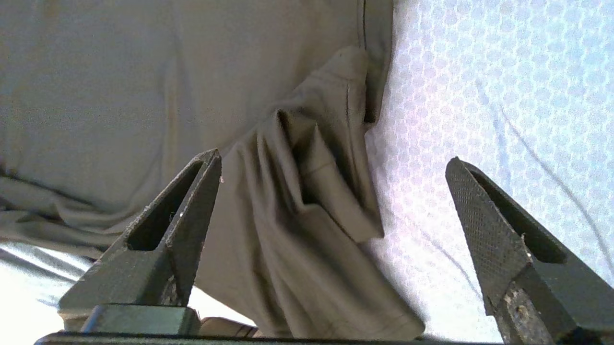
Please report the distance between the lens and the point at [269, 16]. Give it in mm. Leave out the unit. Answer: 213
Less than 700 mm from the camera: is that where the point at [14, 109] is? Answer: yes
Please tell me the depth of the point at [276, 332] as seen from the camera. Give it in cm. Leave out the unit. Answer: 26
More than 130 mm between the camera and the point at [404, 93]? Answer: yes
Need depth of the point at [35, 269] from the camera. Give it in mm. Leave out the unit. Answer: 405
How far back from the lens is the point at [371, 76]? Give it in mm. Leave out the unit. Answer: 188
